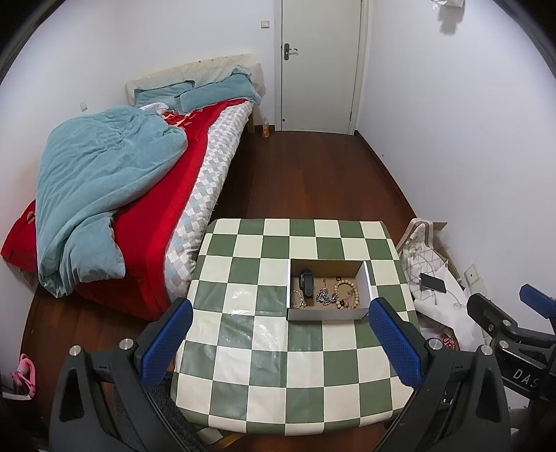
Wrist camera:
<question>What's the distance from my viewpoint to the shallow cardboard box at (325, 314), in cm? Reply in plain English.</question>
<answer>The shallow cardboard box at (325, 314) lies at roughly 42.0 centimeters from the camera.</answer>
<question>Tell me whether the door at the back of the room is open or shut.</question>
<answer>The door is shut.</answer>
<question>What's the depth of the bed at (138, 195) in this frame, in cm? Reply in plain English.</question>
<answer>As far as I can tell, the bed at (138, 195) is 63.7 centimeters from the camera.</answer>
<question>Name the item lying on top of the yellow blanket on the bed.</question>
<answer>The blanket is red, not yellow; a blue comforter lies on it.</answer>
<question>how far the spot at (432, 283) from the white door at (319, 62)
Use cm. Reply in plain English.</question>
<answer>The estimated distance from the white door at (319, 62) to the spot at (432, 283) is 217.8 centimeters.</answer>
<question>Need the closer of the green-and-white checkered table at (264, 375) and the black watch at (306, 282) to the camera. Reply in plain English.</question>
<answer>Measured from the camera, the closer of the green-and-white checkered table at (264, 375) and the black watch at (306, 282) is the green-and-white checkered table.</answer>
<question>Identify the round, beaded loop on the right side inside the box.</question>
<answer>It looks like a beaded bracelet.</answer>
